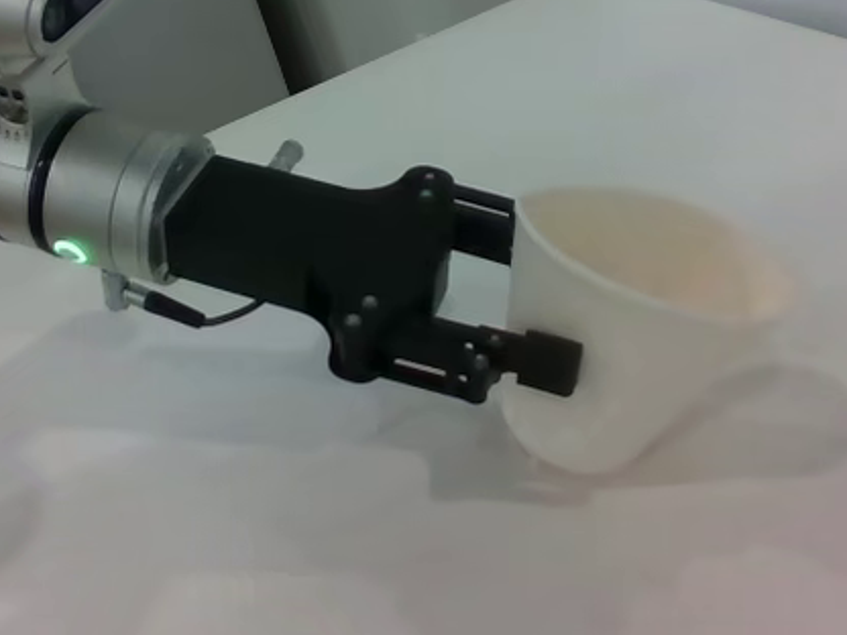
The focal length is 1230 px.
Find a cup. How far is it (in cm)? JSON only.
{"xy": [640, 326], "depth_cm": 38.0}
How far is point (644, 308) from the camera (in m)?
0.376
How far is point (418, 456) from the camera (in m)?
0.469
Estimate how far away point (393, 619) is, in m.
0.401
